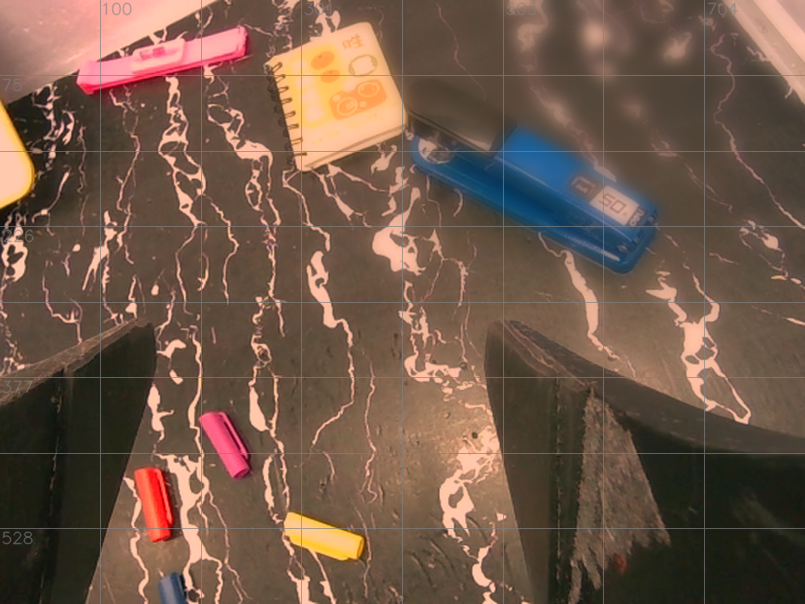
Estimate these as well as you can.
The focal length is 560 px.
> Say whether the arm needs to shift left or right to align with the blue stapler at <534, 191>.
Right.
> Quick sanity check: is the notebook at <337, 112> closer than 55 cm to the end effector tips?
Yes.
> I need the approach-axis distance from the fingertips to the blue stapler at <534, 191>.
13.4 cm.
